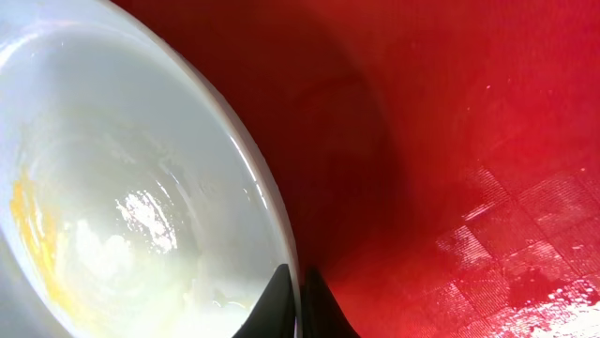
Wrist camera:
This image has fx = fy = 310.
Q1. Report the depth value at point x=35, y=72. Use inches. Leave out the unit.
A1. 4.4

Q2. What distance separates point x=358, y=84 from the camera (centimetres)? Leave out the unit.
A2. 8.3

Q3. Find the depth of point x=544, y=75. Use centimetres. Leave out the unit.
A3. 6.9

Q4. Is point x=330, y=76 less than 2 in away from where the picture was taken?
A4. No

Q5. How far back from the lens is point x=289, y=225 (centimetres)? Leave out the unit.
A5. 9.7

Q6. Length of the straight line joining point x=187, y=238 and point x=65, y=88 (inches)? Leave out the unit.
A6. 2.8

